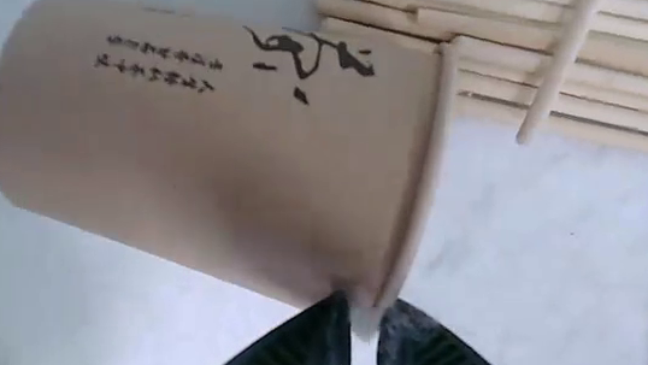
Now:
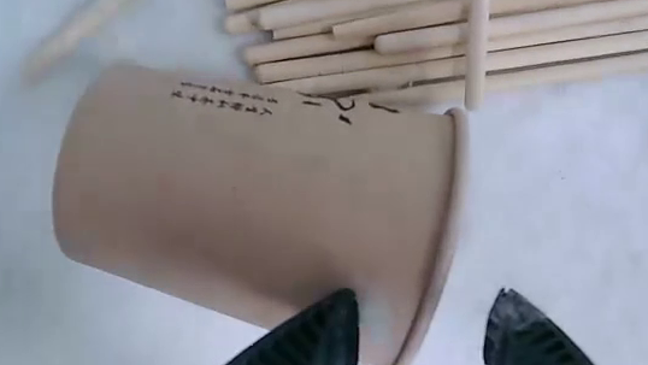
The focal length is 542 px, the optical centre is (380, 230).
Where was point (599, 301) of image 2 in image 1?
[559, 361]
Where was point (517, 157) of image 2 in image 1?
[540, 202]
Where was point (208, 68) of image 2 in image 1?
[275, 0]
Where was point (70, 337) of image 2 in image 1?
[27, 226]
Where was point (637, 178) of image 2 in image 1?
[639, 261]
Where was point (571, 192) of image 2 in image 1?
[576, 252]
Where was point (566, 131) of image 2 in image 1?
[594, 194]
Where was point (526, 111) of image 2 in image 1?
[567, 161]
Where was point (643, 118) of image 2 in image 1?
out of view
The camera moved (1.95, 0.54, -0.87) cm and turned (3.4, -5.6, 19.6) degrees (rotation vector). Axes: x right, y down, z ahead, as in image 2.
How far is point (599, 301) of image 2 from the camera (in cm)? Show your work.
Match in image 1: (559, 361)
Lens distortion: small
With the camera's turn undone = (559, 361) rotated by (-3.4, 5.6, -19.6) degrees = (663, 320)
Shift in x = 663 - 599 = 64 px
Pixels from centre = 663 - 380 = 283 px
Depth = (focal length · move right - pixels from centre · move ahead) / shift = (542 · 1.95 - 283 · (-0.87)) / 64 = (1056.9 - (-246.21)) / 64 = 1303.11 / 64 = 20.4 cm
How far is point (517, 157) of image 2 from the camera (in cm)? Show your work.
Match in image 1: (540, 202)
Lens distortion: small
With the camera's turn undone = (540, 202) rotated by (-3.4, 5.6, -19.6) degrees = (584, 171)
Shift in x = 584 - 517 = 67 px
Pixels from centre = 584 - 380 = 204 px
Depth = (focal length · move right - pixels from centre · move ahead) / shift = (542 · 1.95 - 204 · (-0.87)) / 67 = (1056.9 - (-177.48)) / 67 = 1234.38 / 67 = 18.4 cm
